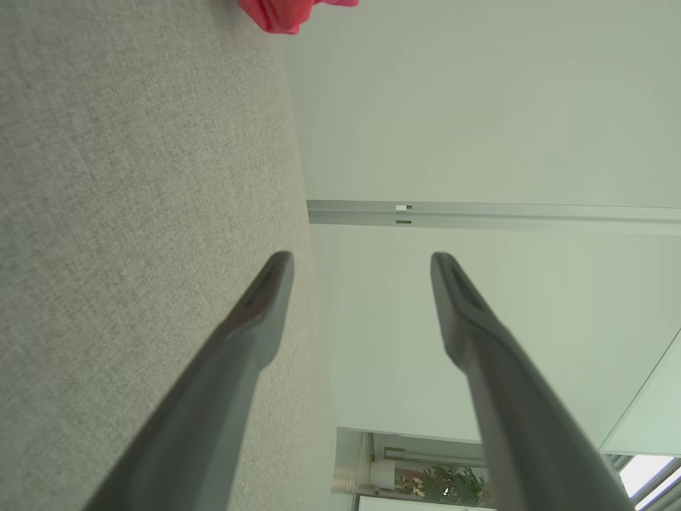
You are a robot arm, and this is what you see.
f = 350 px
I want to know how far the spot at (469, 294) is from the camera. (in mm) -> 90 mm
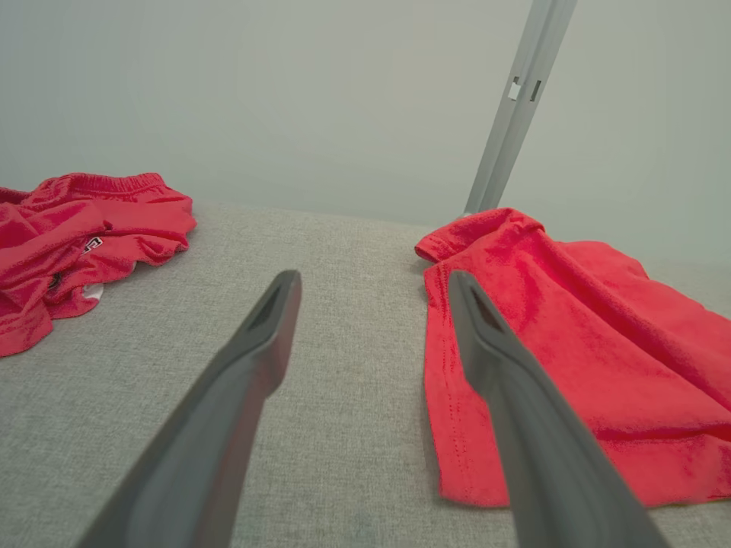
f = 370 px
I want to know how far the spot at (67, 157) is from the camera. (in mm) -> 582 mm
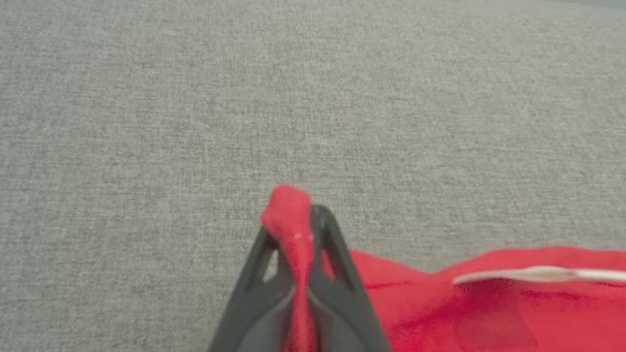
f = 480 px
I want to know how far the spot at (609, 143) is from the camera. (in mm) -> 205 mm
